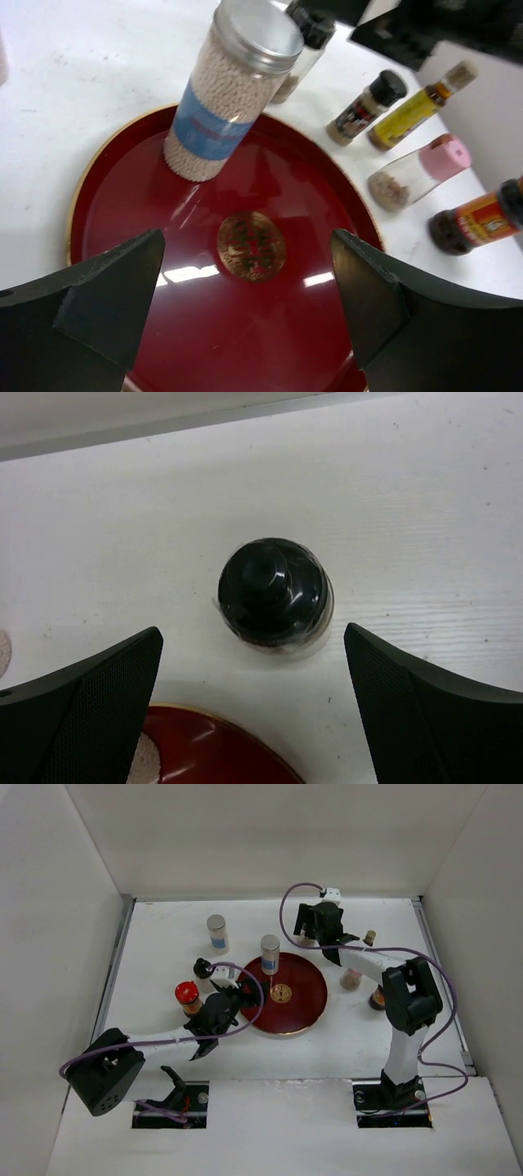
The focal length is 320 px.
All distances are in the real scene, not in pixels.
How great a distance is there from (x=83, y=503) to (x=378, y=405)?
313 mm

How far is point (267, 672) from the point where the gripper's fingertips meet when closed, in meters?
0.120

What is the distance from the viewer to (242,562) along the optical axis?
133 mm

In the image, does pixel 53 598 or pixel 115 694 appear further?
pixel 53 598

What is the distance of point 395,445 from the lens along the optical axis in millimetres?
285

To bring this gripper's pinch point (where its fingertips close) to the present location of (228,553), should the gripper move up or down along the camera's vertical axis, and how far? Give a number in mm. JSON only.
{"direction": "up", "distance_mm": 53}

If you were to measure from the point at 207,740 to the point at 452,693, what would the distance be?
219 millimetres

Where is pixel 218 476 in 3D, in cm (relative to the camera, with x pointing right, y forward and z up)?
(-4.3, 31.4, 11.2)

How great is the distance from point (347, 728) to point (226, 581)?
154mm

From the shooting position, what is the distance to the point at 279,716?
250 mm

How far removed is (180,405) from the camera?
1.147ft

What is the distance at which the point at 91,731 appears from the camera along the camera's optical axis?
8.9 cm

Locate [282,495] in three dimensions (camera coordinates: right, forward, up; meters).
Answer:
(0.018, 0.295, 0.087)

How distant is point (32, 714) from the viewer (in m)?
0.067

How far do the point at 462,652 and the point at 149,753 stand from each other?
0.821 ft

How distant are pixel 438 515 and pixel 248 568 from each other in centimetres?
20.6

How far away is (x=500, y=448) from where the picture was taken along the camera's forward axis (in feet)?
0.869

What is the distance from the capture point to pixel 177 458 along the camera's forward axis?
330 millimetres

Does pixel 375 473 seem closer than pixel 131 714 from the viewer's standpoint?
No

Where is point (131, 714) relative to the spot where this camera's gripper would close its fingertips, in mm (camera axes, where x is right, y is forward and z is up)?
(-42, -34, -25)

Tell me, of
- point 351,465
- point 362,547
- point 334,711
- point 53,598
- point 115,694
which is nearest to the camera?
point 115,694

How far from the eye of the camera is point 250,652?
26.6 centimetres

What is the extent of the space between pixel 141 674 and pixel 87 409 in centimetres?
37.1

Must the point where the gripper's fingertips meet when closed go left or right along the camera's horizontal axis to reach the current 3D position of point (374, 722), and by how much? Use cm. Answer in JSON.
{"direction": "right", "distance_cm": 4.4}

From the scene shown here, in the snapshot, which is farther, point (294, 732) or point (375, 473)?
point (375, 473)

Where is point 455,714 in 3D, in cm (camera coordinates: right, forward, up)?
(3.8, 6.3, -2.5)

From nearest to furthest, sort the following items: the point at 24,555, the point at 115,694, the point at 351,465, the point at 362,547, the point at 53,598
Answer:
the point at 115,694, the point at 362,547, the point at 351,465, the point at 53,598, the point at 24,555
